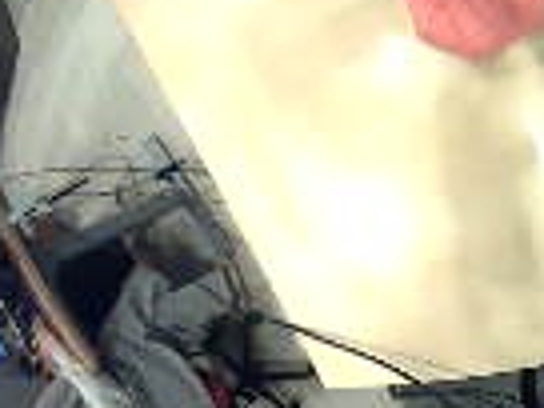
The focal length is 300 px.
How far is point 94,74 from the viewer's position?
1.53 meters

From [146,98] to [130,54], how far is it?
0.844 feet

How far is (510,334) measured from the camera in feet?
0.73

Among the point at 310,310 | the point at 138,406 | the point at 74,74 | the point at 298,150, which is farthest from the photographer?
the point at 74,74

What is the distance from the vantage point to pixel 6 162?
258.6 cm

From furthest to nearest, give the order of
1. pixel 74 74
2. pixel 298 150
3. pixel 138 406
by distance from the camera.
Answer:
1. pixel 74 74
2. pixel 138 406
3. pixel 298 150

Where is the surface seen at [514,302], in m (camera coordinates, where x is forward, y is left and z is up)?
(0.219, -0.223, -0.075)

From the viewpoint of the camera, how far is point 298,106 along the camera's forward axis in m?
0.28

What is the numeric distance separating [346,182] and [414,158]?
64mm

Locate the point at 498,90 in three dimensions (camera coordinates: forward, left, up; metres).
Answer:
(0.196, -0.169, 0.096)

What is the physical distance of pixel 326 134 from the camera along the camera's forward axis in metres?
0.27

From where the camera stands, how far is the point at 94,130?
1650 mm

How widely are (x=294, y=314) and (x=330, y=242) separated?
110 mm

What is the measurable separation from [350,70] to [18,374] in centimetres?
210.1

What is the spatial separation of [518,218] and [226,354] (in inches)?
59.44

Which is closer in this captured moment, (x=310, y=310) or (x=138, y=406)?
(x=310, y=310)

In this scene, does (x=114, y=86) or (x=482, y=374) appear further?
(x=114, y=86)

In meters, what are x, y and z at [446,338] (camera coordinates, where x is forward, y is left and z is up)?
(0.258, -0.180, -0.127)

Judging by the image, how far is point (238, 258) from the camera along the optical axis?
1.36 metres

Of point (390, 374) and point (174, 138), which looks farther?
point (174, 138)

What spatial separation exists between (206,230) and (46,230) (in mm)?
1595

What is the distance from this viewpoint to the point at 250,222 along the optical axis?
13.38 inches

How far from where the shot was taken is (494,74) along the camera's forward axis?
19.4 cm
